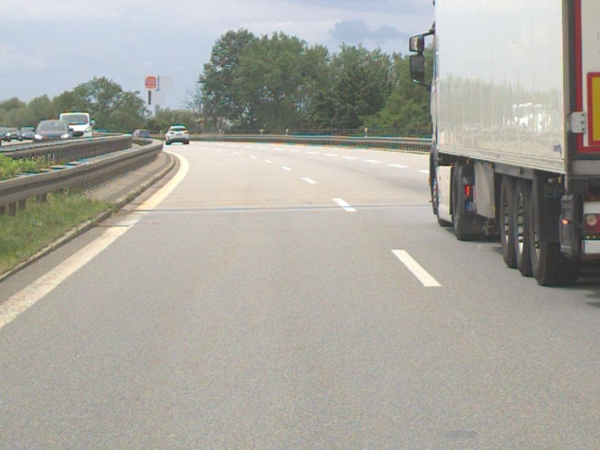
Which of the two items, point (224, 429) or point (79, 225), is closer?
point (224, 429)

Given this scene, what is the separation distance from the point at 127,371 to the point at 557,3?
654 cm

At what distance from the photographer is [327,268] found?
25655mm

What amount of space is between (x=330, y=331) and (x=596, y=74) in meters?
2.79

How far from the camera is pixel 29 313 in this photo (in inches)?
775

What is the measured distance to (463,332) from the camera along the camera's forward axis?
691 inches

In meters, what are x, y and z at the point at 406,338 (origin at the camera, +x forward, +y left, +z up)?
(17.42, -0.79, -0.83)

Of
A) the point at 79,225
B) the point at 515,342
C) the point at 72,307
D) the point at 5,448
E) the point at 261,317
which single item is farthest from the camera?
the point at 79,225

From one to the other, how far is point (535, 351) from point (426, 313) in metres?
3.10

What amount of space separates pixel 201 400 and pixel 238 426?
128 centimetres

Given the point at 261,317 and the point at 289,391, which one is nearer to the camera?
the point at 289,391

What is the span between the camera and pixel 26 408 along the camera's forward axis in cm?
1319

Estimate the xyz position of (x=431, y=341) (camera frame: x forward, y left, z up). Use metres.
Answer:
(16.90, -0.94, -0.83)

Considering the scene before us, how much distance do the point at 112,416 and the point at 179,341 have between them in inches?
177

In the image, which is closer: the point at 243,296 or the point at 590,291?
the point at 590,291

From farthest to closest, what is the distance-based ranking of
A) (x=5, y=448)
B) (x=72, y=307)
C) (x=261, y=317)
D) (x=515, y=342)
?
(x=72, y=307), (x=261, y=317), (x=515, y=342), (x=5, y=448)

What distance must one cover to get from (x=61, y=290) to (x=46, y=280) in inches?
51.2

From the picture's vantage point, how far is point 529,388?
45.8ft

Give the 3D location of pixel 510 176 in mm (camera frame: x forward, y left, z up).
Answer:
(25364, -2286, 521)

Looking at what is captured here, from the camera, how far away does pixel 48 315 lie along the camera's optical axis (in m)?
19.7

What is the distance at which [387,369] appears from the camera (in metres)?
15.1

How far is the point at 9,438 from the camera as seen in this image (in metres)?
11.9

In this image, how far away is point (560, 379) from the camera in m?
14.4
